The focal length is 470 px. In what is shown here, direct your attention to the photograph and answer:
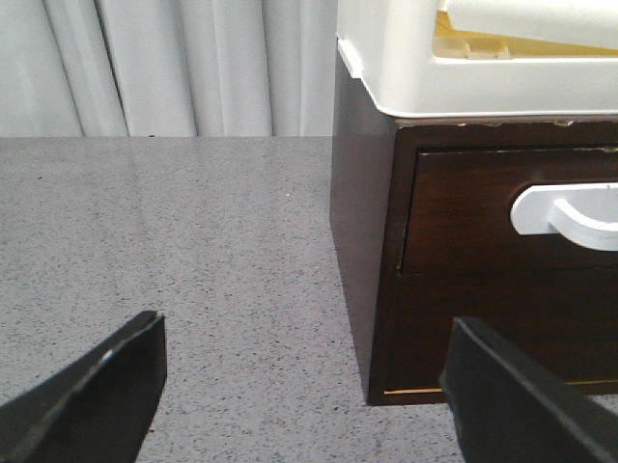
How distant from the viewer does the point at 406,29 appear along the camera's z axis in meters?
0.23

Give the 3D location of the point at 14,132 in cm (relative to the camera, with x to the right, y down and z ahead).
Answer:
(-47.0, -12.7, 76.4)

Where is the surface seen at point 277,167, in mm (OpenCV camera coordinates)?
(-46, -65, 682)

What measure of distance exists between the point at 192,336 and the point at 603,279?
30.6 cm

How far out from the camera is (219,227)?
21.54 inches

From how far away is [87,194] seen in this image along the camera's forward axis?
61.1cm

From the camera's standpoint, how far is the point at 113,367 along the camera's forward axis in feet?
0.28

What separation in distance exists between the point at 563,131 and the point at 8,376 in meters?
0.41

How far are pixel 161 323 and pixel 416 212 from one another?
183 millimetres

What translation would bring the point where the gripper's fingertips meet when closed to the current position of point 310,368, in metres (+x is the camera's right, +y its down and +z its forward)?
(0.001, 0.090, 0.258)

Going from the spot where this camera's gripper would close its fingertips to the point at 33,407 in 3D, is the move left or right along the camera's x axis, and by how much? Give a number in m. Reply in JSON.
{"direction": "left", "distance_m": 0.041}

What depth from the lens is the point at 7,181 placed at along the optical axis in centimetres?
63.7

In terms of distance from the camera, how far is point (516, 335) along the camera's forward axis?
12.52 inches

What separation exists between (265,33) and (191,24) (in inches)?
4.15

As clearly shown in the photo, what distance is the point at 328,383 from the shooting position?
1.189 feet

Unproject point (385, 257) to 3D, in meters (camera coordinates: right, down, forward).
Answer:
(0.045, 0.026, 0.279)

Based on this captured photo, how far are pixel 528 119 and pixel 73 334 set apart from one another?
1.249 feet

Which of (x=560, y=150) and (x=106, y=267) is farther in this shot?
(x=106, y=267)

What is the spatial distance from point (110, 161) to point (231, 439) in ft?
1.61

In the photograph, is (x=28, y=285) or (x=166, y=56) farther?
(x=166, y=56)

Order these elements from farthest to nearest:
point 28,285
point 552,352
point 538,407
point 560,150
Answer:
point 28,285, point 552,352, point 560,150, point 538,407

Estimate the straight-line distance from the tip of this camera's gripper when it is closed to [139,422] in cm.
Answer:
4.0

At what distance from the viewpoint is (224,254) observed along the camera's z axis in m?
0.50

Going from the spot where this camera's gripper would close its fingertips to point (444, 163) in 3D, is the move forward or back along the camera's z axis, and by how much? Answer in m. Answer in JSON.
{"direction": "forward", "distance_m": 0.134}

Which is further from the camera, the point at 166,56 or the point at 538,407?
the point at 166,56

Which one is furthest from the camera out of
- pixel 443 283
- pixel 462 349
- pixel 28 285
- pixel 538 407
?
pixel 28 285

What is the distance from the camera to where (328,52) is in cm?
71.8
